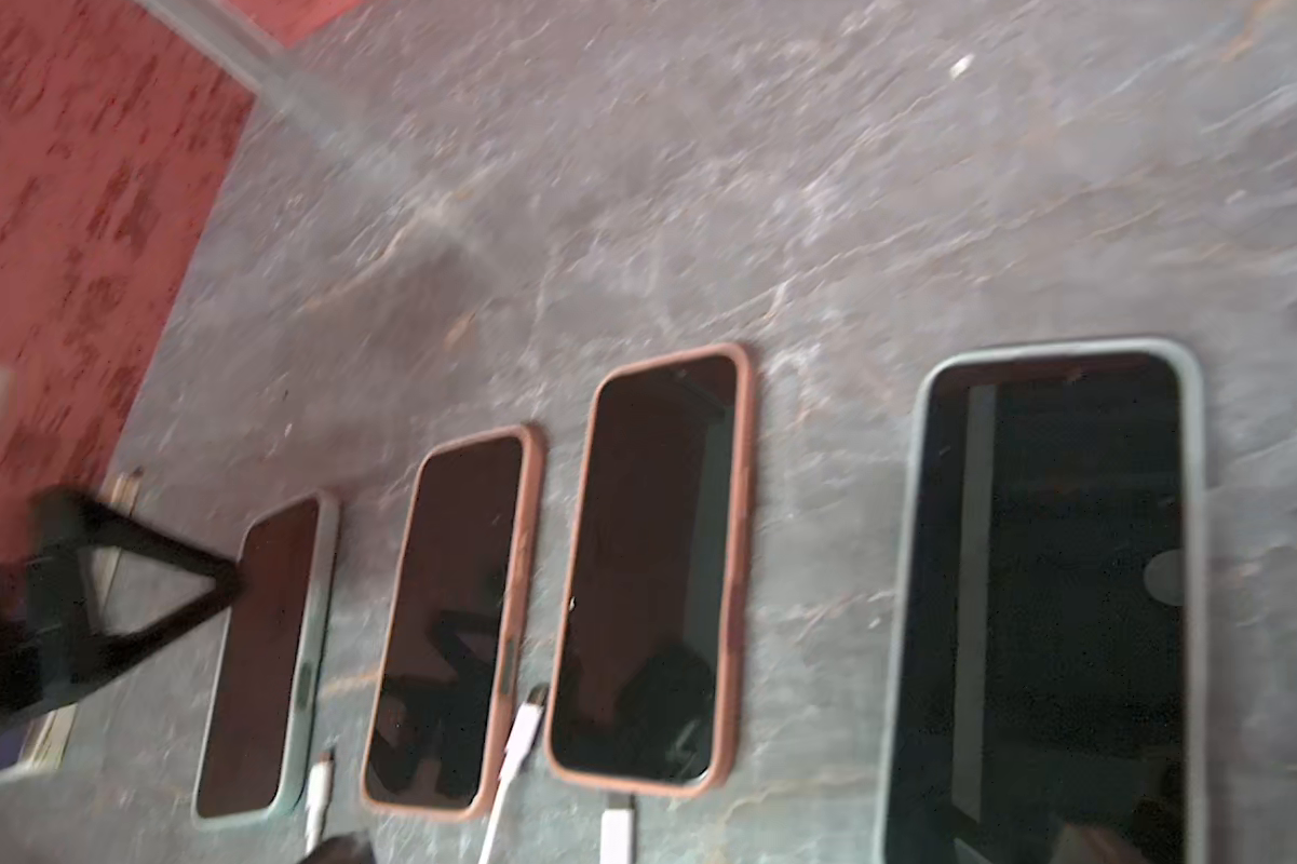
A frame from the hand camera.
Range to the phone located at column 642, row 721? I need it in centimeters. 25.0 centimeters
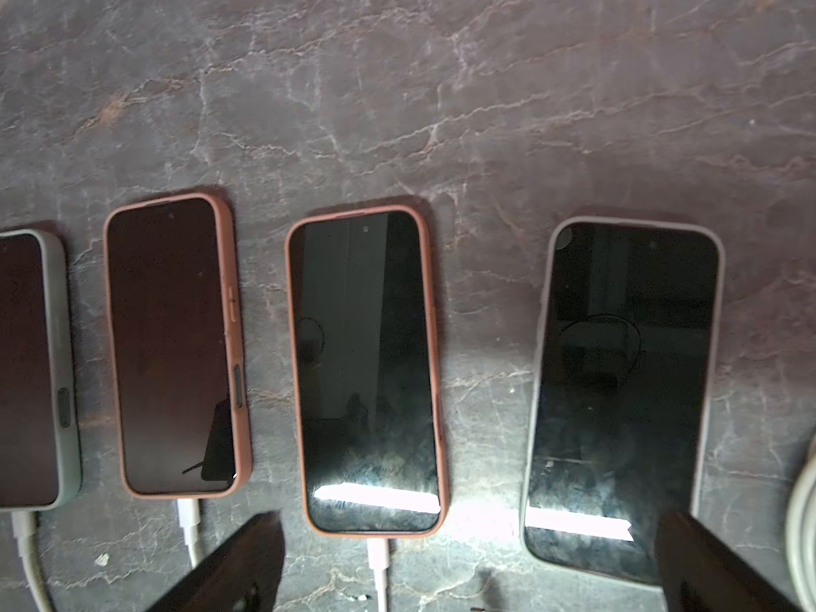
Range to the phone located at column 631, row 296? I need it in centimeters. 18.2 centimeters
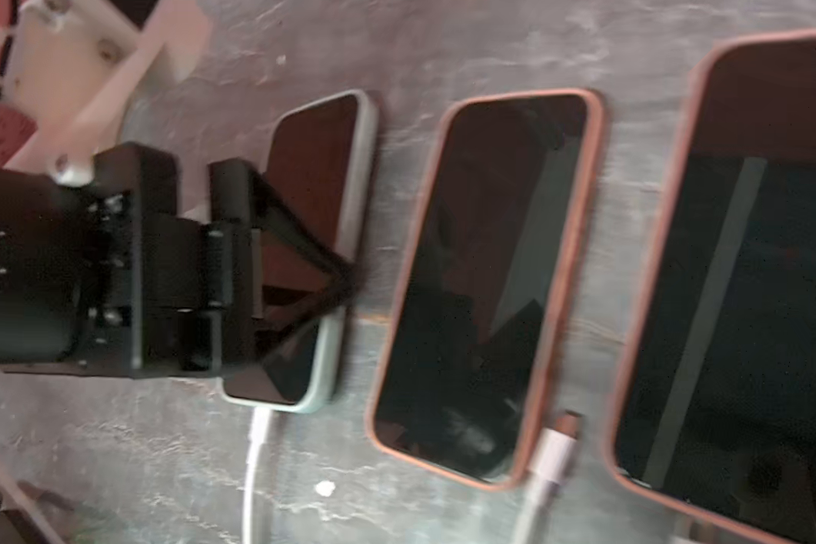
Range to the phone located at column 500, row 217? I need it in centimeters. 21.6 centimeters
